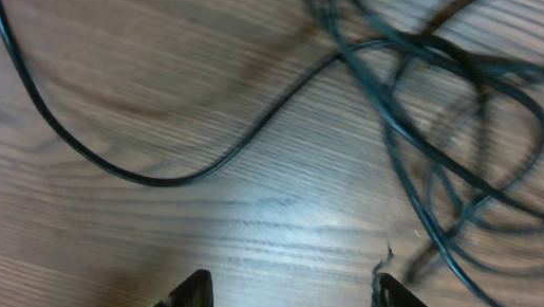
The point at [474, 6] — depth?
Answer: Its depth is about 0.158m.
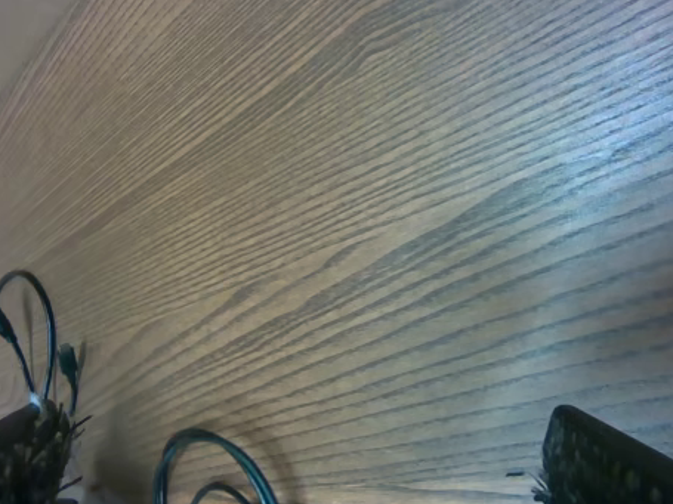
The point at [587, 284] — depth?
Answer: Its depth is about 0.189m.
